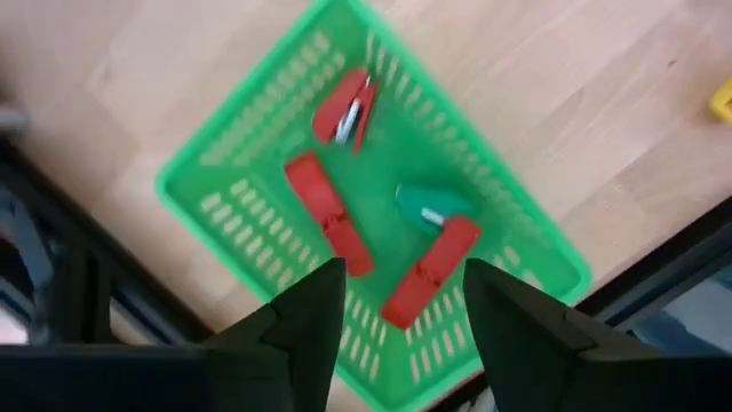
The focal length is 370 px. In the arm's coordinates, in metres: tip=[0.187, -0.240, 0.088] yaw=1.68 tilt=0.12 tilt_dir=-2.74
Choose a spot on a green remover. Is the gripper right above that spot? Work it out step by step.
Green remover: pixel (429, 208)
Going straight down, the gripper lands at: (395, 205)
Gap right in the picture: about 0.017 m
Gap up in the picture: about 0.000 m
Picture right, in the arm's axes = (cos(yaw), sin(yaw)) = (cos(1.68), sin(1.68)) = (-0.109, 0.994)
Picture up, in the arm's axes = (-sin(yaw), cos(yaw)) = (-0.994, -0.109)
Move = gap right * picture right + gap up * picture up = 0.017 * (-0.109, 0.994) + 0.000 * (-0.994, -0.109) = (-0.002, 0.017) m
New position = tip + move = (0.187, -0.240) + (-0.002, 0.017) = (0.185, -0.223) m
Distance to move = sqrt((-0.002)^2 + 0.017^2) = 0.017 m
Lined up (within 0.02 m)? 0.017 < 0.02, so yes
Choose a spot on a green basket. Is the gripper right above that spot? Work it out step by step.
Green basket: pixel (235, 200)
Going straight down, the gripper lands at: (395, 205)
Gap right in the picture: about -0.081 m
Gap up in the picture: about 0.006 m
Picture right, in the arm's axes = (cos(yaw), sin(yaw)) = (cos(1.68), sin(1.68)) = (-0.109, 0.994)
Picture up, in the arm's axes = (-sin(yaw), cos(yaw)) = (-0.994, -0.109)
Move = gap right * picture right + gap up * picture up = -0.081 * (-0.109, 0.994) + 0.006 * (-0.994, -0.109) = (0.003, -0.081) m
New position = tip + move = (0.187, -0.240) + (0.003, -0.081) = (0.190, -0.321) m
Distance to move = sqrt(0.003^2 + (-0.081)^2) = 0.081 m
Lined up (within 0.02 m)? 0.081 >= 0.02, so no
